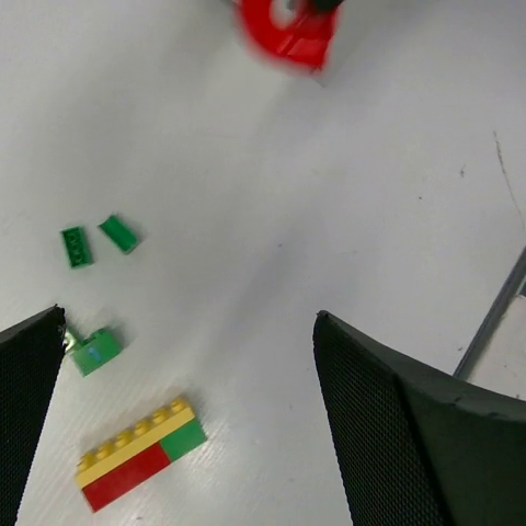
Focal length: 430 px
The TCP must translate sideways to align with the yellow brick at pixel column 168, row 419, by 0.02m left.
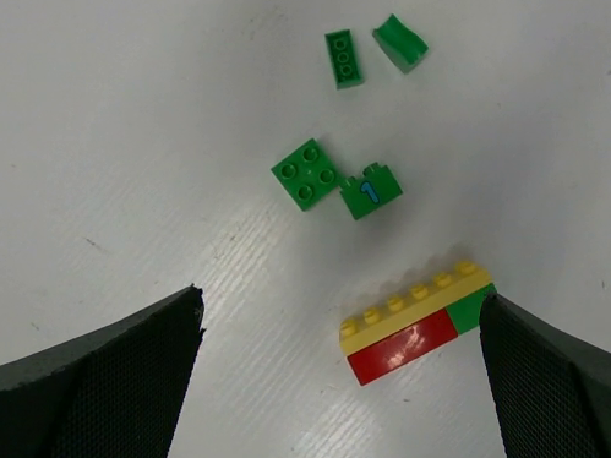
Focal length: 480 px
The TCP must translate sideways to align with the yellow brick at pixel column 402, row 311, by 0.03m right.
